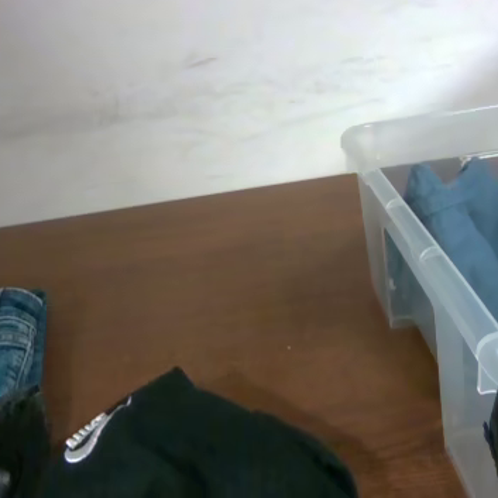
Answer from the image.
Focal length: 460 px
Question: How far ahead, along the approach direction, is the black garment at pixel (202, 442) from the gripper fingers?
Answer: 0.100m

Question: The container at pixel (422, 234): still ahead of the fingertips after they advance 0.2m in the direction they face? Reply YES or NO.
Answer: NO

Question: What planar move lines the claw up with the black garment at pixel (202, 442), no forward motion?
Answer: left: 0.037m / down: 0.127m

